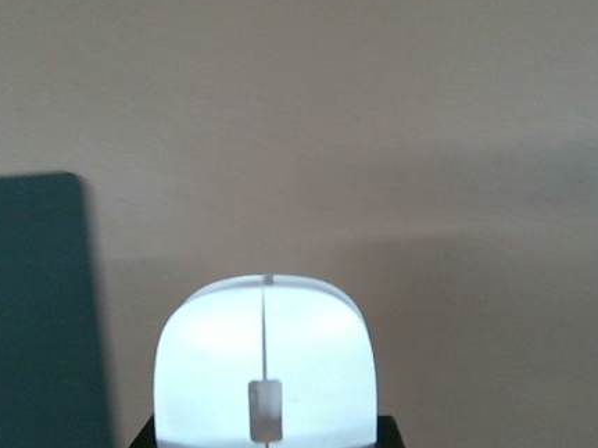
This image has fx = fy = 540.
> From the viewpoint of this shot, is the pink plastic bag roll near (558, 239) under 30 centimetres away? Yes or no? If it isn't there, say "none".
none
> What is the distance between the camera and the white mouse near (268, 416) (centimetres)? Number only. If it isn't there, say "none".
13.6
